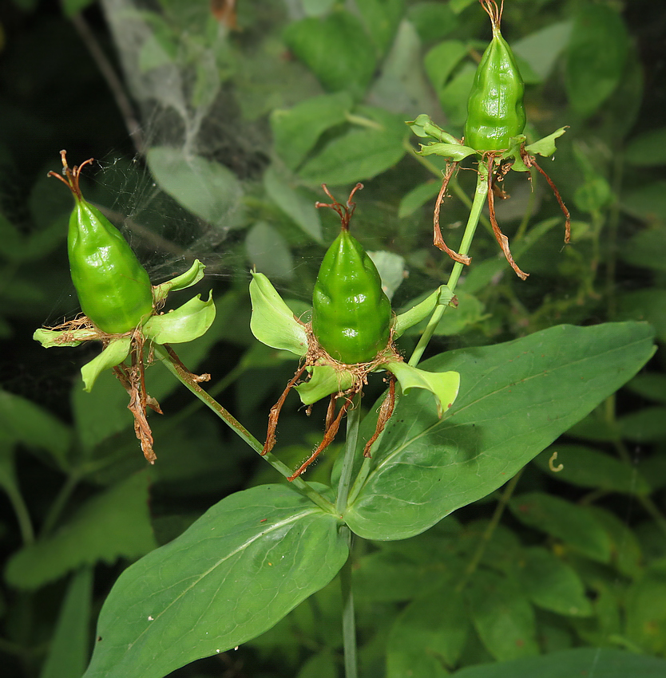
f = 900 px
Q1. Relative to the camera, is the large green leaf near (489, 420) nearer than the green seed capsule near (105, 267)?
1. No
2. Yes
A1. 1

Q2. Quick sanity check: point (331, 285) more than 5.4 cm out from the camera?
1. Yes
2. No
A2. 1

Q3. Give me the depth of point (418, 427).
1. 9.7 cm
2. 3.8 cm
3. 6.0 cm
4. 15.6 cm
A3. 4

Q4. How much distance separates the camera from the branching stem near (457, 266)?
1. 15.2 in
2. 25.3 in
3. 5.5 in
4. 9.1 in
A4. 3

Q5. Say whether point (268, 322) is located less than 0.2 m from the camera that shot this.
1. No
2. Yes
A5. 2

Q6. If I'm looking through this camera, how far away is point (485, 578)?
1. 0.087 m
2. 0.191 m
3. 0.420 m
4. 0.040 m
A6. 2

